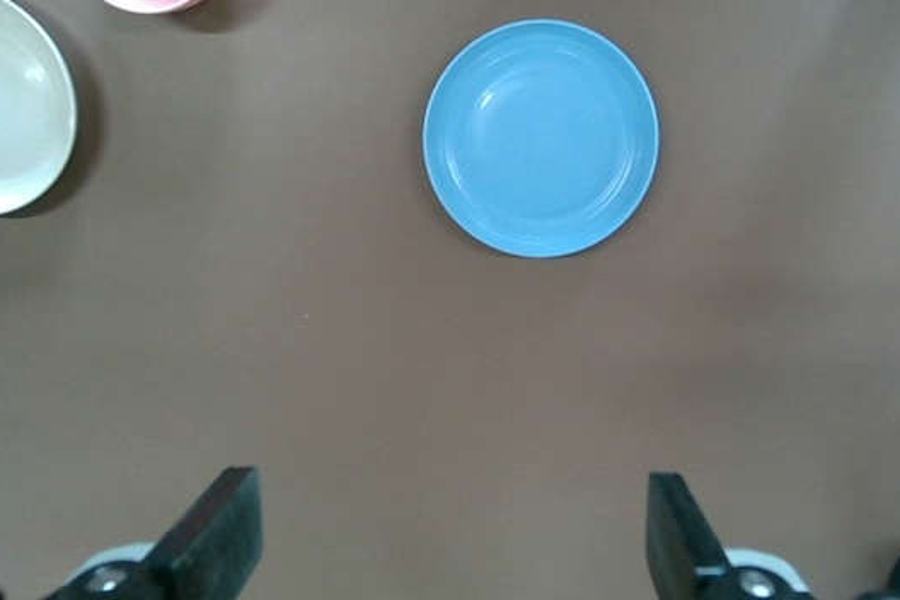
[request] Can you tell how far the beige plate at <5, 96> is from the camera (m)? Number only.
[reply] 0.582
[request] I'm curious how wide the blue plate at <539, 138> is. (in m) Number only.
[reply] 0.202
[request] Looking at this photo, what's the depth of the blue plate at <539, 138> (m)? Number only.
[reply] 0.576
